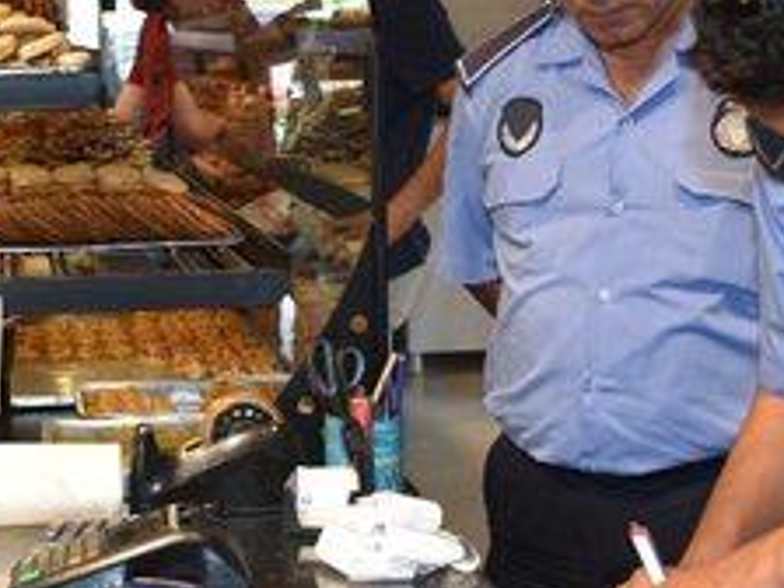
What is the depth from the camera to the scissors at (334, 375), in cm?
230.3
